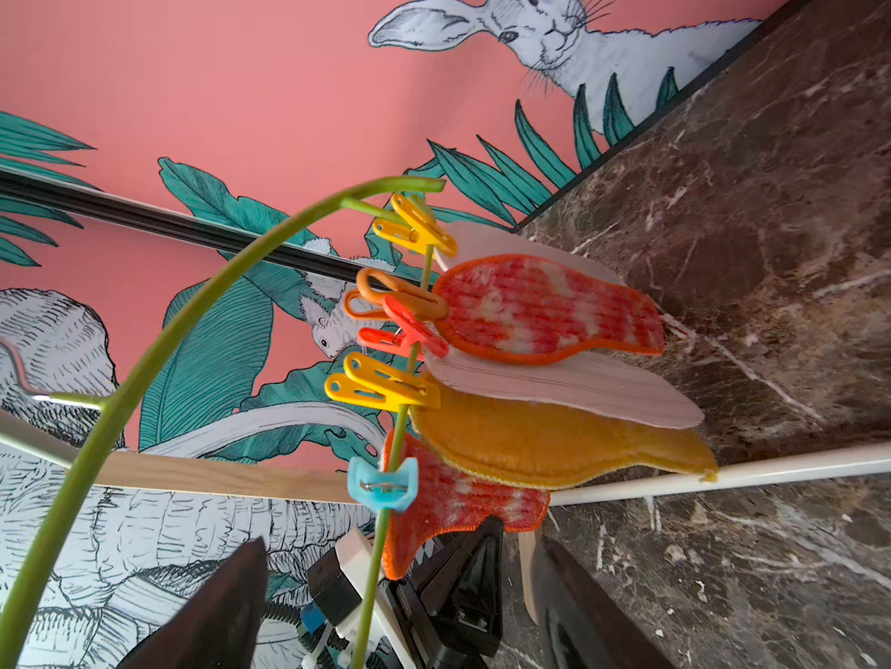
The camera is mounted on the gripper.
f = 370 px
Query: Operator check: the white bar at <836, 458> left or right of TCP?
a. left
b. right
Result: b
Query: Depth of the white bar at <836, 458> from the viewer?
a. 8.0 inches
b. 13.1 inches
Result: a
